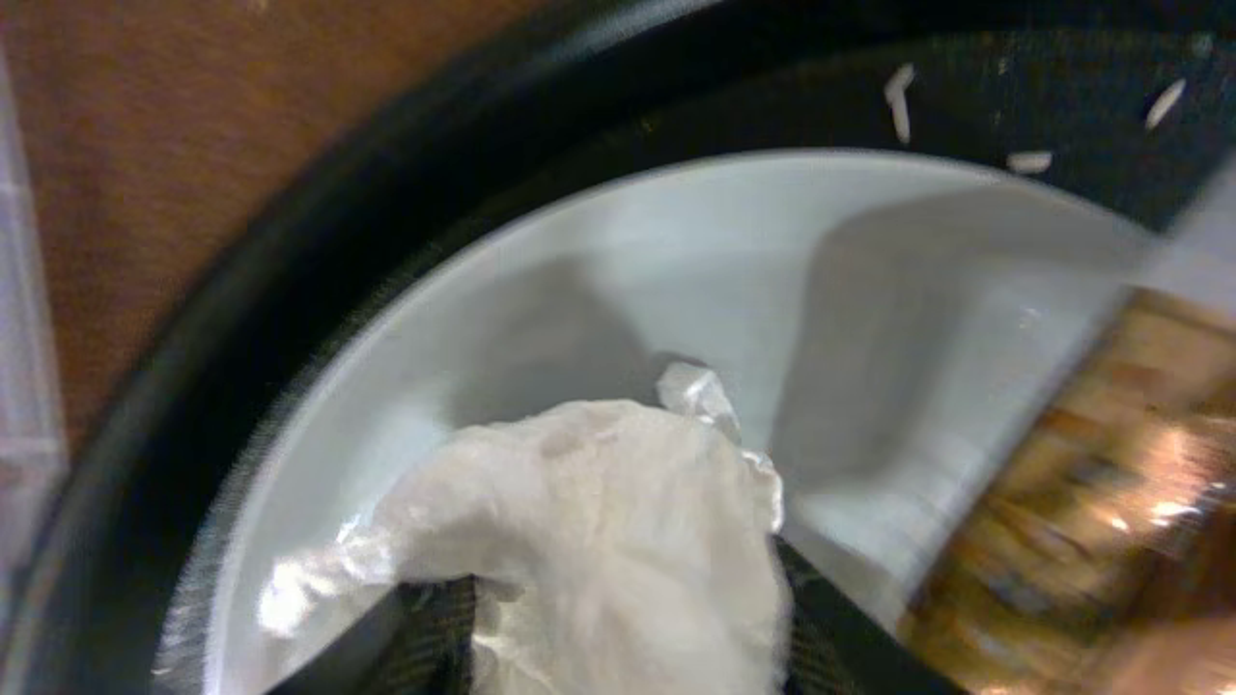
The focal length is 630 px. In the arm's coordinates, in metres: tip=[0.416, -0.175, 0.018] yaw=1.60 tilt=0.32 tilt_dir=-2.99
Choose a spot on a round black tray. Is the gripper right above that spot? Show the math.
Round black tray: pixel (632, 85)
Where the gripper would land: (613, 570)
Gap right in the picture ≈ 0.002 m
Gap up in the picture ≈ 0.073 m
Picture right, in the arm's axes = (cos(yaw), sin(yaw)) = (cos(1.60), sin(1.60)) = (-0.029, 1.000)
Picture up, in the arm's axes = (-sin(yaw), cos(yaw)) = (-1.000, -0.029)
Move = gap right × picture right + gap up × picture up = 0.002 × (-0.029, 1.000) + 0.073 × (-1.000, -0.029) = (-0.073, 0.000) m
Target = tip + move = (0.416, -0.175) + (-0.073, 0.000) = (0.343, -0.175) m
Length of the move = √((-0.073)² + 0.000²) = 0.073 m
Lined up (within 0.02 m)? 0.073 ≥ 0.02, so no
